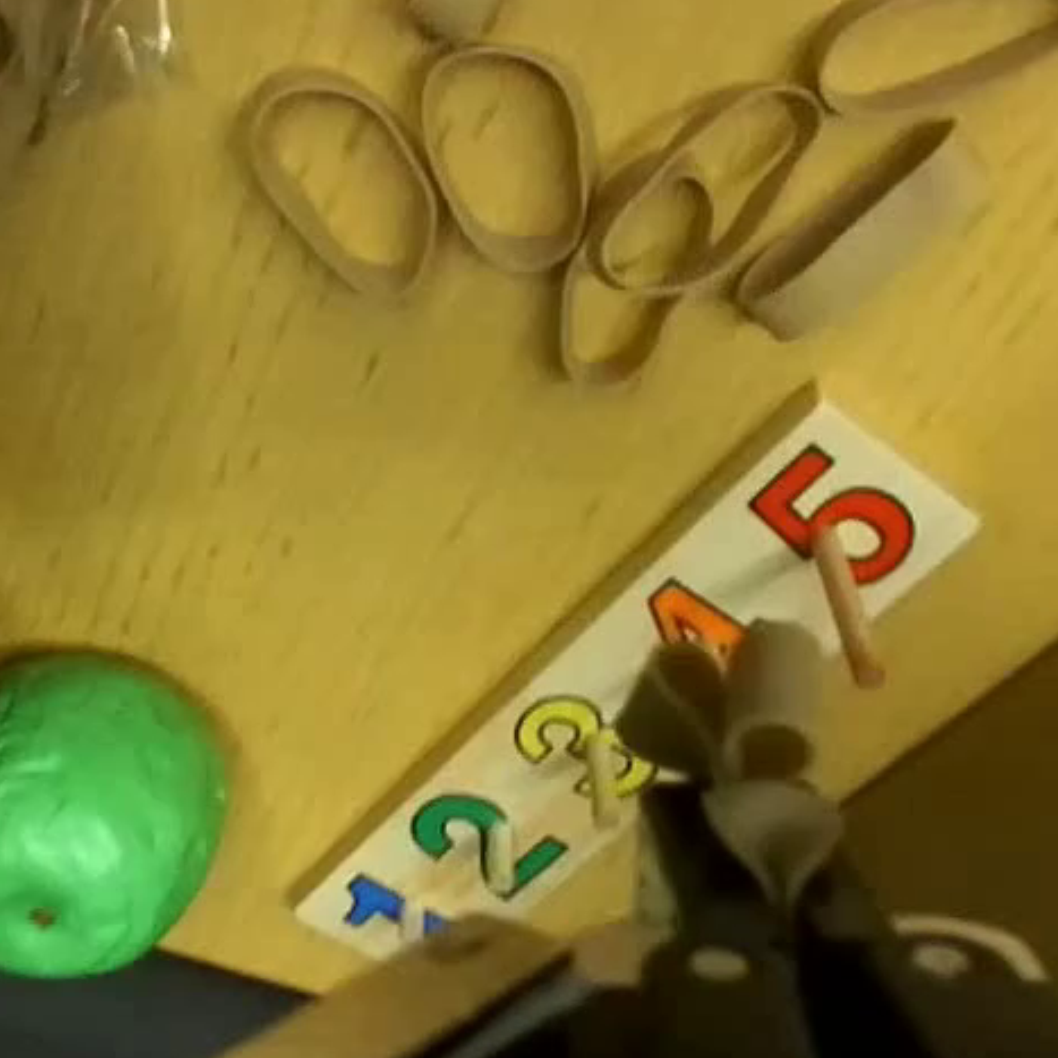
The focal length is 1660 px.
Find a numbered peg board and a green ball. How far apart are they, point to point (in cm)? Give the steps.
Numbered peg board: pixel (828, 479), depth: about 37.4 cm
Green ball: pixel (71, 796), depth: about 38.6 cm
Gap in the image plane: about 18.8 cm
Depth gap = 38.6 - 37.4 = 1.2 cm
Distance = sqrt(gap in the image plane^2 + depth gap^2) = sqrt(18.8^2 + 1.2^2) = 18.8 cm
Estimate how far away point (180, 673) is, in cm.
43.5
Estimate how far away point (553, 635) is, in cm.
41.7
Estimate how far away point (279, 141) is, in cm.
34.5
